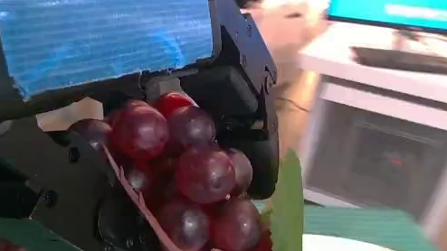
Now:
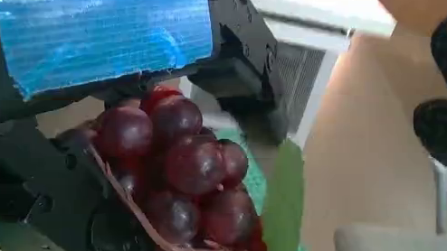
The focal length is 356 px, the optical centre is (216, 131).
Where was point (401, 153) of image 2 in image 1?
out of view
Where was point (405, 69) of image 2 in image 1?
out of view
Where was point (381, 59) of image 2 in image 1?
out of view
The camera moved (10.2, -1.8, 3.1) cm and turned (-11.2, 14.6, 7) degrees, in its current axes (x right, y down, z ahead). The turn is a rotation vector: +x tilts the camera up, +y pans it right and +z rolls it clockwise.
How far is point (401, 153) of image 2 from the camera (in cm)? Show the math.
Match in image 1: out of view, so can't triangulate
Estimated depth ≈ 198.7 cm
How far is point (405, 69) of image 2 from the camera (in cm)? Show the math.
Match in image 1: out of view, so can't triangulate
Estimated depth ≈ 300.4 cm
